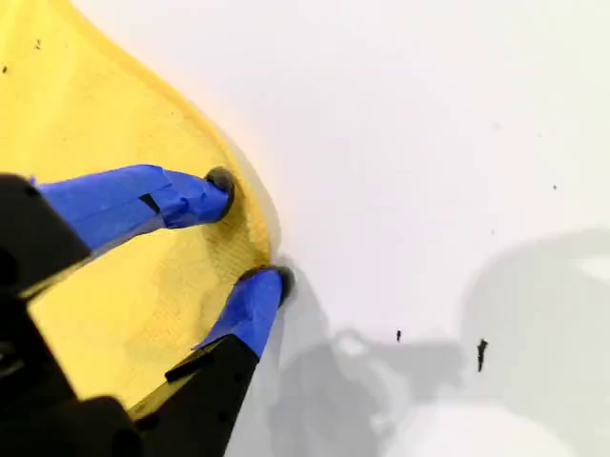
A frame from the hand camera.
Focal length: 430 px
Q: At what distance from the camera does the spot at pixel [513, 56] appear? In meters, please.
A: approx. 0.143 meters
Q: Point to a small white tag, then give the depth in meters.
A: not in the image
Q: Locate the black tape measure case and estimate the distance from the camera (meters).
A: not found
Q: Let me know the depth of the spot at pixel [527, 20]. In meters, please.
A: approx. 0.142 meters
